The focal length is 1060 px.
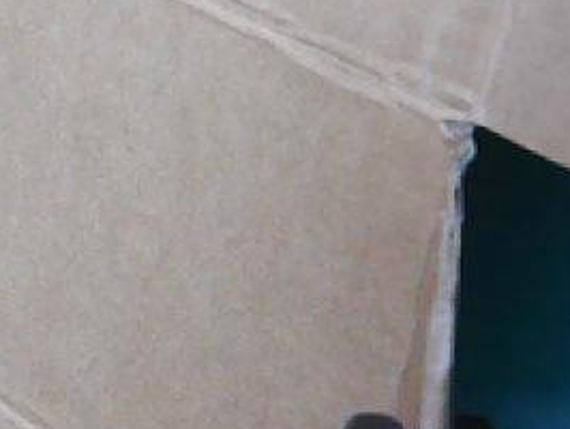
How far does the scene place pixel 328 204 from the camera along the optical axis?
23.7cm

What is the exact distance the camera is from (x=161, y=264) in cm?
26.2

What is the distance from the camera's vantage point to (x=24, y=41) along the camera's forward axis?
0.888ft

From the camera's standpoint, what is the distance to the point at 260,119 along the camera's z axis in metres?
0.243

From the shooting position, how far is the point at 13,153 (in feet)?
0.912
